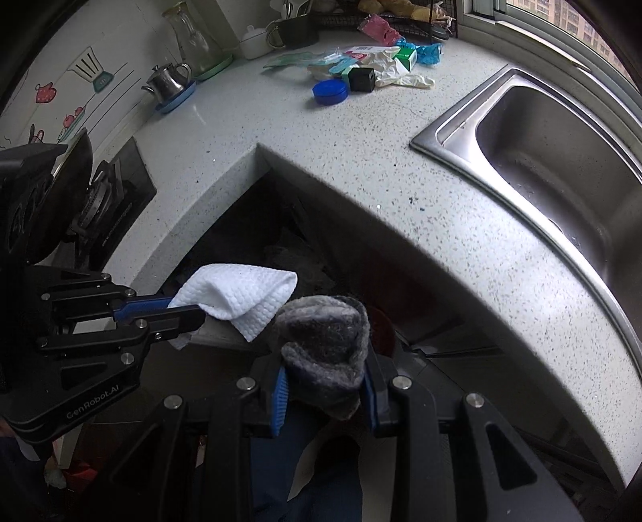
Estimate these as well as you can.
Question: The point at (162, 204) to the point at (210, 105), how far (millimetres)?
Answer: Approximately 241mm

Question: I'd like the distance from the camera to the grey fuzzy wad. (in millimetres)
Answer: Approximately 97mm

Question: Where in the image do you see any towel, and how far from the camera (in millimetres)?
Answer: (236, 295), 143mm

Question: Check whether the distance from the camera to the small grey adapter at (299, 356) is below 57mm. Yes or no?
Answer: Not in the image

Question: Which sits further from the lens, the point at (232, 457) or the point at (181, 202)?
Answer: The point at (181, 202)

